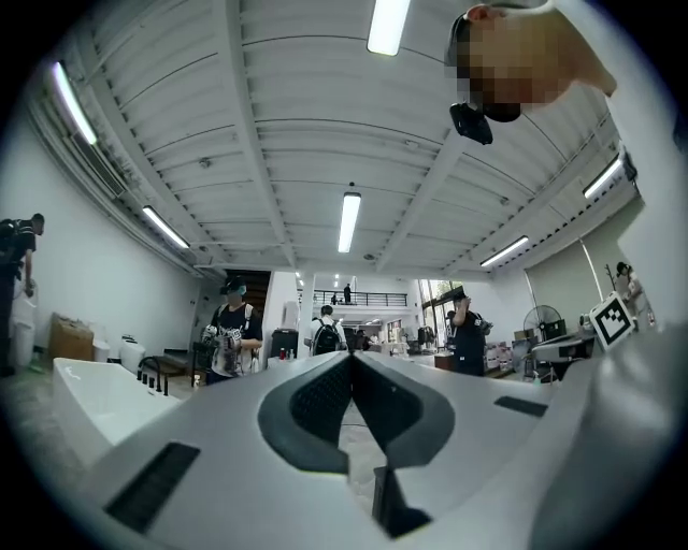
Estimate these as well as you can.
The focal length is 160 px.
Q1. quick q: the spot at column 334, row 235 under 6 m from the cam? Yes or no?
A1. Yes

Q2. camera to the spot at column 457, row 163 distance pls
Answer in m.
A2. 1.37

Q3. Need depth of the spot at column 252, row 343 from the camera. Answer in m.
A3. 1.19

